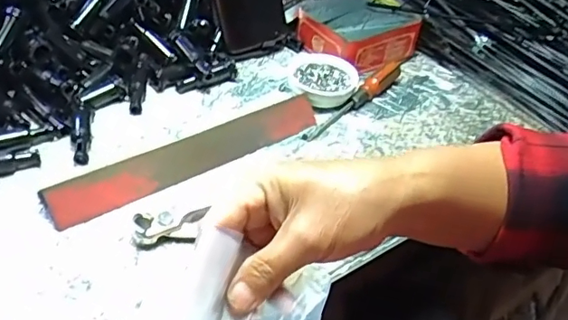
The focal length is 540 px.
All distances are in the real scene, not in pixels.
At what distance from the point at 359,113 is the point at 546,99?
20.9cm

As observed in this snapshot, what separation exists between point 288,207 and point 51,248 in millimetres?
218

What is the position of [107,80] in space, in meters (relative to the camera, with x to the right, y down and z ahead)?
(-0.179, -0.080, 0.549)

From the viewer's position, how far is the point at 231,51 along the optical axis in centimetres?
61.7

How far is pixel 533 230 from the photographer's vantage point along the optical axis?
34.4 cm

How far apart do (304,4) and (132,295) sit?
405mm

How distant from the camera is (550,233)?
34.8cm

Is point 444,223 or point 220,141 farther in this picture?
point 220,141

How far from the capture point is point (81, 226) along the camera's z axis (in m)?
0.429

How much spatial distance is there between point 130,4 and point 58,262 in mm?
301

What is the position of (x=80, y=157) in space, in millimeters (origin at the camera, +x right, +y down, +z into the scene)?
(-179, -2, 477)

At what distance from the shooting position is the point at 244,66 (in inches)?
24.54

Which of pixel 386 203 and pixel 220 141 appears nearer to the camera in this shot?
pixel 386 203

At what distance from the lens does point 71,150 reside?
488 mm

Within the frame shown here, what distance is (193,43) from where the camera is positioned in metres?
0.583

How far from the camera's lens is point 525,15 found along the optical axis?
634mm

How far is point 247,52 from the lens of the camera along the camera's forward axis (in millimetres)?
627

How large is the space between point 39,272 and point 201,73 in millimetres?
262

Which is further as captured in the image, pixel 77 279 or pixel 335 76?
pixel 335 76

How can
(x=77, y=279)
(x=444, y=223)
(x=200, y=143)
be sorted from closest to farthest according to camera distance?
(x=444, y=223), (x=77, y=279), (x=200, y=143)

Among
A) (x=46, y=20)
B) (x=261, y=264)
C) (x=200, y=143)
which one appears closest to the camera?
(x=261, y=264)

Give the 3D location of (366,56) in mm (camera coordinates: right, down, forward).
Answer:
(95, -118, 620)

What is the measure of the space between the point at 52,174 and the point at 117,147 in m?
0.061
